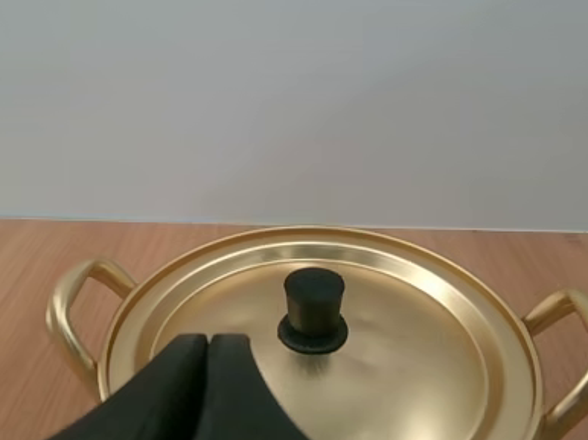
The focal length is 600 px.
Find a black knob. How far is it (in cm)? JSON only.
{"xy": [314, 328], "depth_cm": 22.1}
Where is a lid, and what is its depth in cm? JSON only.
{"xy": [405, 373], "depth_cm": 21.6}
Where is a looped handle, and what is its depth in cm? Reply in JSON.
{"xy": [107, 271], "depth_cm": 25.5}
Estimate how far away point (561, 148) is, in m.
0.405
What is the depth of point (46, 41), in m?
0.376
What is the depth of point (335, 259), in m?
0.284
